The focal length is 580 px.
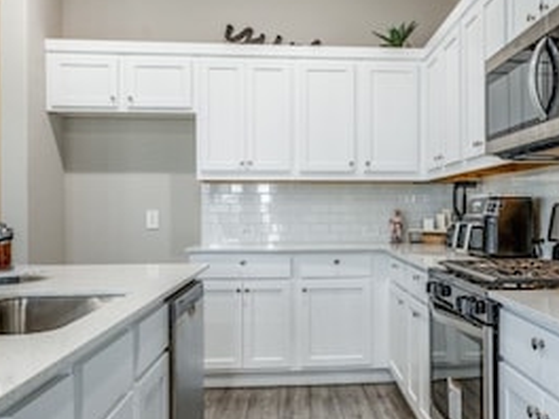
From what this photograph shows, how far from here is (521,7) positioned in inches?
86.1

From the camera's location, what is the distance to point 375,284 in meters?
3.73

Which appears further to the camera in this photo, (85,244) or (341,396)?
(85,244)

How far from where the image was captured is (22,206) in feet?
12.4

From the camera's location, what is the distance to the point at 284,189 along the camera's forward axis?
13.9 ft

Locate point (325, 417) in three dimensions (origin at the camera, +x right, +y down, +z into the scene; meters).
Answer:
(0.27, 1.17, 3.21)

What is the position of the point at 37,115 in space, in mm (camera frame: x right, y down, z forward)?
(-1510, -594, 3900)

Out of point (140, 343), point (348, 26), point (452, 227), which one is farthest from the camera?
point (348, 26)

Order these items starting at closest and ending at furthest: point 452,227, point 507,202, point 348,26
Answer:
point 507,202 < point 452,227 < point 348,26

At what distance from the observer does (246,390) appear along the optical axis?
3765mm

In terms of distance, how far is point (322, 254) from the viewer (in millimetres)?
3742

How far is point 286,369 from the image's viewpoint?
3.73 meters

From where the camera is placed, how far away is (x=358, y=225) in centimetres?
424

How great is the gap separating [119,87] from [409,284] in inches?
91.0

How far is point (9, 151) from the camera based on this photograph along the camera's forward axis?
149 inches

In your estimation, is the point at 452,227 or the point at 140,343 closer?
the point at 140,343

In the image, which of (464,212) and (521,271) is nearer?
(521,271)

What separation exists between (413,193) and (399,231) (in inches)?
12.7

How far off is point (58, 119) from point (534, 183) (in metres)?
3.18

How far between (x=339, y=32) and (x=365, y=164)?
1078mm

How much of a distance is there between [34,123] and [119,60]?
67cm

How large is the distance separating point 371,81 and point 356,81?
103 mm

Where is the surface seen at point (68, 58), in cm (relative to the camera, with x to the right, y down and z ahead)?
(-135, -99, 400)
